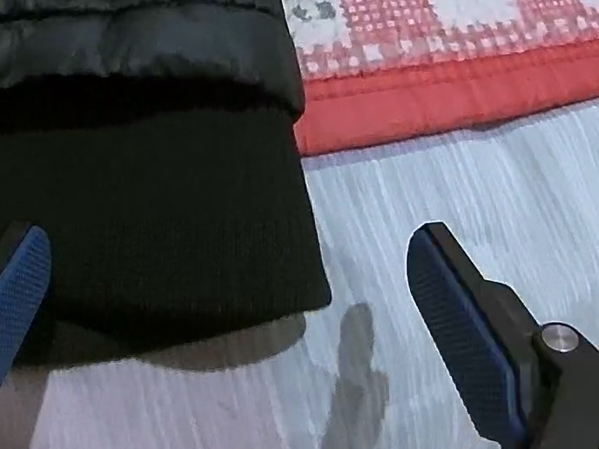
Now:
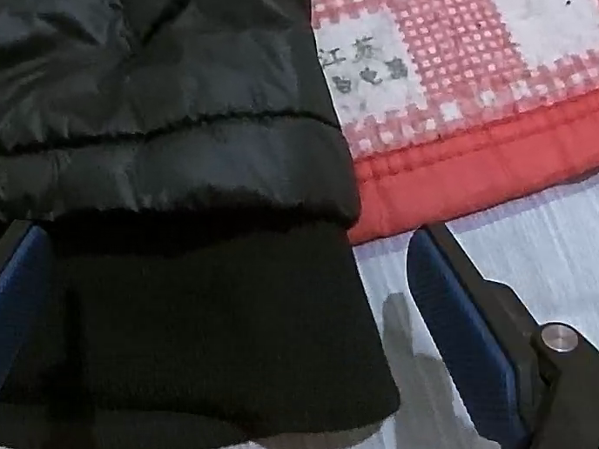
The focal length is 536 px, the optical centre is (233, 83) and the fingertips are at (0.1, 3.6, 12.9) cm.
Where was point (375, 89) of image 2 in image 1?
[305, 24]
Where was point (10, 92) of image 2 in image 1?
out of view
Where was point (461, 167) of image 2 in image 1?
[380, 101]
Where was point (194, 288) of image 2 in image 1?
[146, 163]
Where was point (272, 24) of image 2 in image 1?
out of view
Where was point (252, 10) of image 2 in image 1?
out of view
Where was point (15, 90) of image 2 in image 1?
out of view
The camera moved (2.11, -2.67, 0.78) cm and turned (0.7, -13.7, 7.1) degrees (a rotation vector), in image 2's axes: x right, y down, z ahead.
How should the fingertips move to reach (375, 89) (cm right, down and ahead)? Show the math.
In image 1: (305, 24)
Lens distortion: small
With the camera's turn undone = (305, 24) rotated by (-0.7, 13.7, -7.1) degrees = (434, 10)
Shift in y = 10 - 89 = -79 px
Pixels from centre = 10 - 83 = -73 px
Depth = (focal length * move down - pixels from centre * move ahead) / shift = (536 * (-2.67) - (-73) * 0.78) / (-79) = (-1431.12 - (-56.94)) / (-79) = -1374.18 / (-79) = 17.4 cm
Right of the camera = (x - centre x) * depth / focal length = (375 - 233) * 17.4 / 536 = 4.6 cm
Down from the camera = (y - centre y) * depth / focal length = (89 - 83) * 17.4 / 536 = 0.2 cm
Offset = (right, down, depth) - fingertips = (4.6, 0.2, 17.4) - (0.1, 3.6, 12.9) = (4.5, -3.4, 4.5) cm
Between the fingers? no
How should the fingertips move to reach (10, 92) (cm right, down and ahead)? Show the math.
In image 1: out of view, so can't triangulate
Estimated depth: about 15.4 cm
Right of the camera: about -6.8 cm
Down from the camera: about 0.3 cm
Offset = (right, down, depth) - fingertips = (-6.8, 0.3, 15.4) - (0.1, 3.6, 12.9) = (-6.9, -3.3, 2.5) cm
Between the fingers? no
